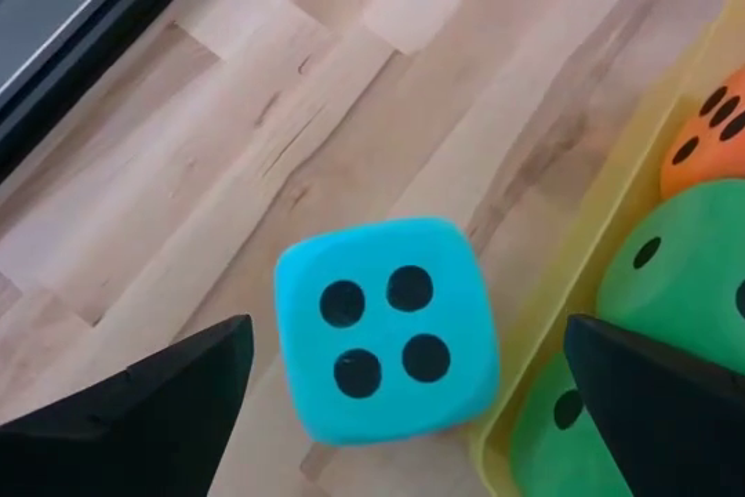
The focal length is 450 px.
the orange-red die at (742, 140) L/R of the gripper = right
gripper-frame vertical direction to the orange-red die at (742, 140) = up
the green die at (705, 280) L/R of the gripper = right
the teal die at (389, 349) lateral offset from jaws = left by 0.4 cm
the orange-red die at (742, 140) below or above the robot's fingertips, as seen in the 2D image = above
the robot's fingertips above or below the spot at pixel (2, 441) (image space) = above
